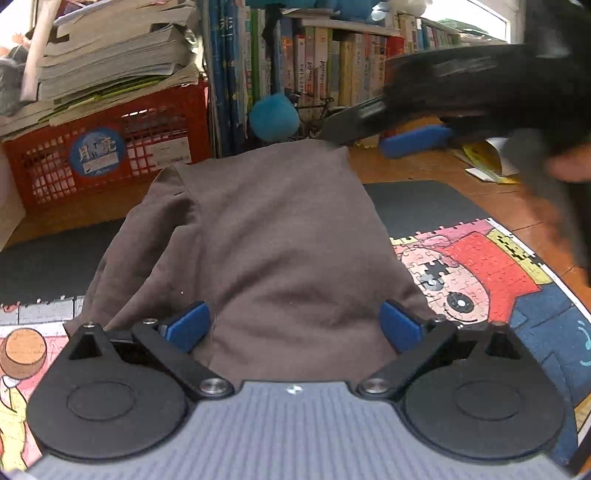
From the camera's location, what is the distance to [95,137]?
314mm

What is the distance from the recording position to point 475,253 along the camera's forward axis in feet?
0.756

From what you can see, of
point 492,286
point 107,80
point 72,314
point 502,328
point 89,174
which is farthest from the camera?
point 89,174

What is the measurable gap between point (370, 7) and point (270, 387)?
1.931ft

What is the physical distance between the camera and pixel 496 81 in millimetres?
87

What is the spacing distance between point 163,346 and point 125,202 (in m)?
0.321

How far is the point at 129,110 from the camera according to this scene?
0.315 metres

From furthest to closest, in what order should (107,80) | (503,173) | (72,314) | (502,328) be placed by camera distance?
(503,173)
(107,80)
(72,314)
(502,328)

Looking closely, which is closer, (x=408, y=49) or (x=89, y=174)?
(x=89, y=174)

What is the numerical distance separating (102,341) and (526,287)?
0.981ft

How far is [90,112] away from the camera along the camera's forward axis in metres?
0.236

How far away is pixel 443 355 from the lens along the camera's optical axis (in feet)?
0.251

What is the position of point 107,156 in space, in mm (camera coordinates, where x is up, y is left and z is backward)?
(126, 290, -337)

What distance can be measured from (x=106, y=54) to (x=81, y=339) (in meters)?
0.330

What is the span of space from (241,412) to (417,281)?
7.38 inches

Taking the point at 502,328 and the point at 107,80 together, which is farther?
the point at 107,80

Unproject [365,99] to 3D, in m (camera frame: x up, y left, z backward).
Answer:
(0.272, -0.132, -0.478)

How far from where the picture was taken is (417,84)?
101mm

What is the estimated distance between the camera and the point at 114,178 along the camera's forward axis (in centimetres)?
35.8

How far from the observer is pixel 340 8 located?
370 mm

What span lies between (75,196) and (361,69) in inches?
21.79

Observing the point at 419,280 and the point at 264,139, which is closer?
the point at 419,280

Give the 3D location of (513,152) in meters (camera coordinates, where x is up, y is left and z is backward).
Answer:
(0.051, -0.128, -0.121)
